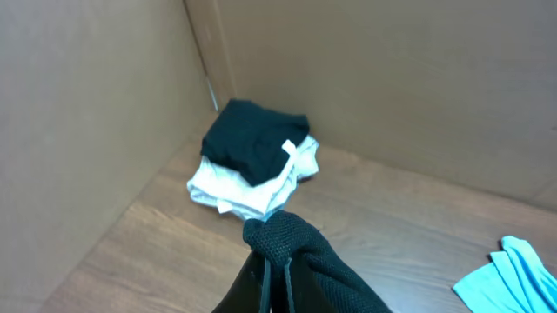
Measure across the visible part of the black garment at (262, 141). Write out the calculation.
Actual size ≈ 20.8 cm
Edges: (220, 113), (287, 158)
Size in pixels = √((287 - 220)² + (158 - 113)²) = 81 px
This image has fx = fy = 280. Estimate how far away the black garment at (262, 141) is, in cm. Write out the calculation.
Depth = focal length · actual size / size in pixels = 280 · 20.8 / 81 = 71.9 cm
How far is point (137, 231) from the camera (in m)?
0.669
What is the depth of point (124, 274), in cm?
60.6
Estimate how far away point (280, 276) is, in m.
0.078
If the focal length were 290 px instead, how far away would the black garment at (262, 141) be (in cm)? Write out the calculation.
Depth = focal length · actual size / size in pixels = 290 · 20.8 / 81 = 74.5 cm
